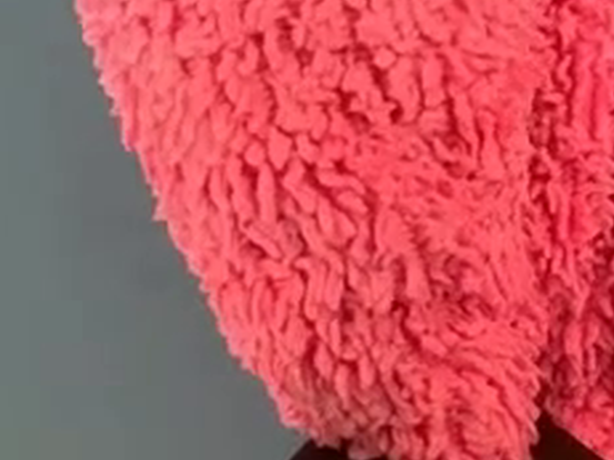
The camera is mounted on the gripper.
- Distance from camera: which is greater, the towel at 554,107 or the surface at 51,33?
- The surface at 51,33, it's more distant.
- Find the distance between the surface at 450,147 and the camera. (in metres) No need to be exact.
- Looks like 0.08 metres.
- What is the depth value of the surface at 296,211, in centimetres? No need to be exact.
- I'd say 8 centimetres.
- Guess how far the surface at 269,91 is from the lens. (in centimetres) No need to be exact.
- Roughly 8 centimetres.
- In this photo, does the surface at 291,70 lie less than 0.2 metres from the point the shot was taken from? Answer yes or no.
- Yes
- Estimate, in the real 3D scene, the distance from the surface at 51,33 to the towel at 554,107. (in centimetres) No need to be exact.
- They're about 7 centimetres apart.
